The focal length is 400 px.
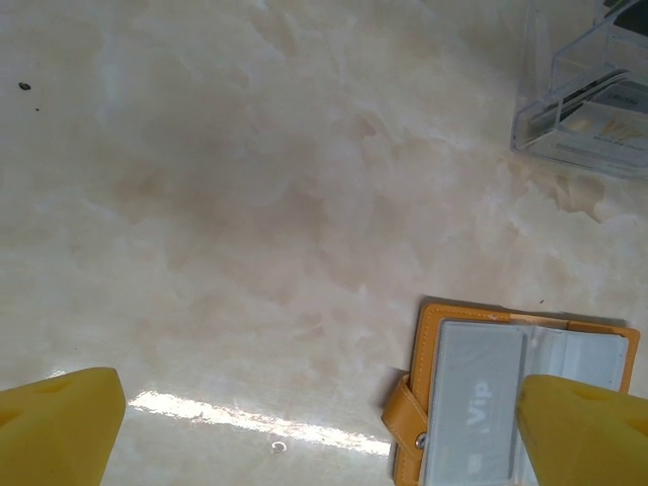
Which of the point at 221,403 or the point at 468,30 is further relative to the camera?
the point at 468,30

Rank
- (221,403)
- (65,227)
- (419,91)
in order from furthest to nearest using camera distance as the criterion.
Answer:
1. (419,91)
2. (221,403)
3. (65,227)

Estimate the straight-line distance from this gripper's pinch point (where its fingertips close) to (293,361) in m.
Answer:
0.112

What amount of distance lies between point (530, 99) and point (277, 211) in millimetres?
166

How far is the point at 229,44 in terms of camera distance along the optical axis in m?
0.188

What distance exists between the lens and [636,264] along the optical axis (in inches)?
10.35

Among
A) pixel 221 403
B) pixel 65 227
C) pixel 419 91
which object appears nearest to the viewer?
pixel 65 227

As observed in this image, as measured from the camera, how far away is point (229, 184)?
0.191m

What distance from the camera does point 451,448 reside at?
0.714ft

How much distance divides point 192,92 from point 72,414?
0.494ft

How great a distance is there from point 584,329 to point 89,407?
0.882 feet

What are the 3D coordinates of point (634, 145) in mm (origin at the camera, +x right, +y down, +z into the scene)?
(177, -56, 220)

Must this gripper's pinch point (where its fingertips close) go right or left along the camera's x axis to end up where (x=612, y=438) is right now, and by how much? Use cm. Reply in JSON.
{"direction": "right", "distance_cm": 4.8}

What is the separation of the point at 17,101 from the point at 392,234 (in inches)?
7.16

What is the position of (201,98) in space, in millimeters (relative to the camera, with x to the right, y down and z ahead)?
(-54, -69, 186)

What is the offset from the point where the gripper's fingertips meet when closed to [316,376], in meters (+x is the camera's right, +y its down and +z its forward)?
(-0.001, 0.033, 0.112)

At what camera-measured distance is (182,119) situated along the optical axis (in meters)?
0.184

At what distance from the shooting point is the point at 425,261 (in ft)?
0.723

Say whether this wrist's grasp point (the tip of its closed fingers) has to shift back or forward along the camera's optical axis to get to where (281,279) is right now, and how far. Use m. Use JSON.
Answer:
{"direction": "forward", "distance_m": 0.106}

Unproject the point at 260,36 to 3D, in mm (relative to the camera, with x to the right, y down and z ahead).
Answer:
(-27, -102, 192)

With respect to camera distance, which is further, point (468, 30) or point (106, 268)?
point (468, 30)

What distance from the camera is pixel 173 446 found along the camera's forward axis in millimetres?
188

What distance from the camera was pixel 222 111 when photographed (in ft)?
0.619

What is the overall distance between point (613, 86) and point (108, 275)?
0.821 ft

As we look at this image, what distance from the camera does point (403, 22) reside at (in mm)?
211

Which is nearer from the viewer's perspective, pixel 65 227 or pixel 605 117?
pixel 65 227

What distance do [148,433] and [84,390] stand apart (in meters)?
0.124
